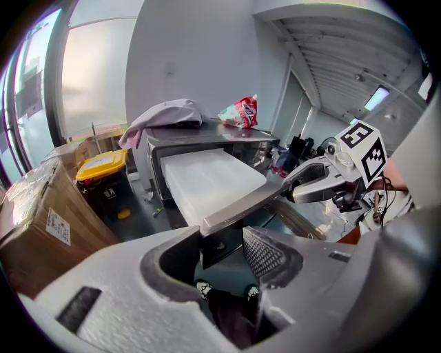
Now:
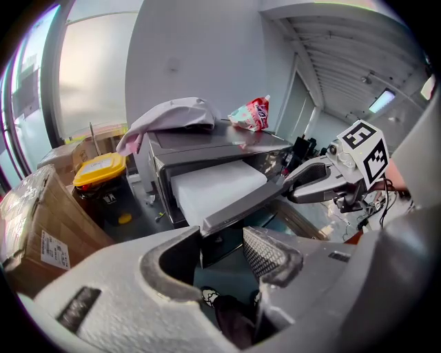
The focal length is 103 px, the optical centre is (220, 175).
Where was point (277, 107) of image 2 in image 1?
[272, 107]
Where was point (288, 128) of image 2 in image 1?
[284, 128]
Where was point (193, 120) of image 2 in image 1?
[183, 117]
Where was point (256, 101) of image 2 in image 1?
[244, 100]
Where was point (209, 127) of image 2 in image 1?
[197, 123]
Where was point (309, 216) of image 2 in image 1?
[306, 214]
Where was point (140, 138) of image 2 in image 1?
[139, 135]
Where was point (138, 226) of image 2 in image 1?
[137, 221]
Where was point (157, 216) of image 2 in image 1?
[155, 212]
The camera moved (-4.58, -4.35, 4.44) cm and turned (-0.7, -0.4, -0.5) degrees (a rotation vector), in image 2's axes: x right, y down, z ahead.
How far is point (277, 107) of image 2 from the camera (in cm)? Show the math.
Match in image 1: (272, 107)
Lens distortion: too large to triangulate
Depth by eye ~ 158.8 cm
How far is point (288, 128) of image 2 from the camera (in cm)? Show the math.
Match in image 1: (284, 128)
Lens distortion: too large to triangulate
Depth by eye ~ 259.0 cm
